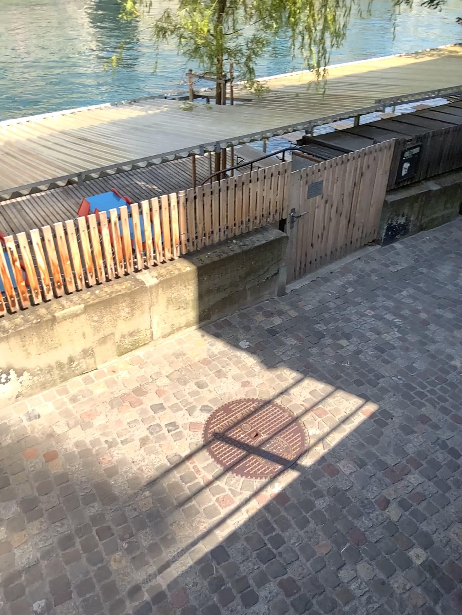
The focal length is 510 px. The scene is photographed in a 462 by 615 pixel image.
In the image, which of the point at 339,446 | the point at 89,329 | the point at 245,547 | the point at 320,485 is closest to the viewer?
the point at 245,547

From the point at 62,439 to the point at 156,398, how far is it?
722 mm

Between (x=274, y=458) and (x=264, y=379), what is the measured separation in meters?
0.80

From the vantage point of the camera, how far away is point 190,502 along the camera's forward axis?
3113 mm

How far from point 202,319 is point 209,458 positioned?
1.52 m

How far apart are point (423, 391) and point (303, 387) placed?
37.2 inches

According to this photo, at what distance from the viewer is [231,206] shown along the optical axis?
170 inches

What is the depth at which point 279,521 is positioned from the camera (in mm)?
3023

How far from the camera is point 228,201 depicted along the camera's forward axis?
14.0 feet

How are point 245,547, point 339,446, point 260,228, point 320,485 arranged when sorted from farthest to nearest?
point 260,228
point 339,446
point 320,485
point 245,547

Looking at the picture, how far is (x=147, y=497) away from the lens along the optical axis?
3135 millimetres

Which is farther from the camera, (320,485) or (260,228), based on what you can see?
(260,228)

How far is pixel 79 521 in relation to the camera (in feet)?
9.78

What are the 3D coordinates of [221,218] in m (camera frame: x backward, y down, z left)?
(-4.29, -0.73, 0.09)

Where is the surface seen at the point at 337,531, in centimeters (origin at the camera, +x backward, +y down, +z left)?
(-297, 131, -61)

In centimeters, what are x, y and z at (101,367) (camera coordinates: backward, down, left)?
(-406, 49, 104)

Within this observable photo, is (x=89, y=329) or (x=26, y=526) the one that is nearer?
(x=26, y=526)

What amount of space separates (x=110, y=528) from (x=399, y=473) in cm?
184

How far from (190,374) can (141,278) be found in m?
0.86

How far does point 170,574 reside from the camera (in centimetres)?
274

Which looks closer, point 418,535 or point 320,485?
point 418,535

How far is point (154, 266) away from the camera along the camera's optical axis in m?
3.99

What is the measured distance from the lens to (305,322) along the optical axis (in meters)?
4.78
